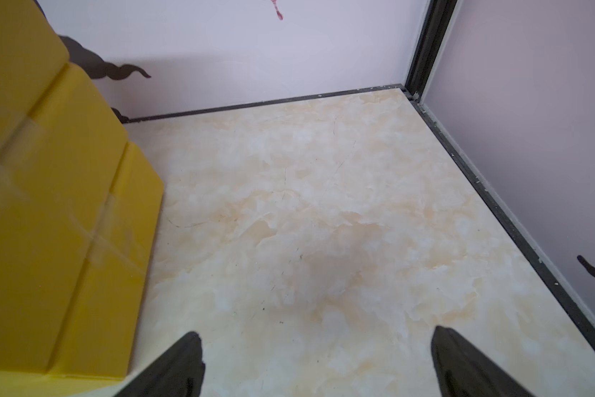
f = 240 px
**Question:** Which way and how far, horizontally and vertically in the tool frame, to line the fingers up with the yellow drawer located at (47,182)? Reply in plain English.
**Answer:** The alignment correction needed for the yellow drawer located at (47,182) in the gripper's frame is 0.180 m to the left and 0.030 m up.

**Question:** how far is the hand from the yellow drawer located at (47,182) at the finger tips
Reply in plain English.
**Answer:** The Euclidean distance from the gripper fingertips to the yellow drawer located at (47,182) is 0.201 m.

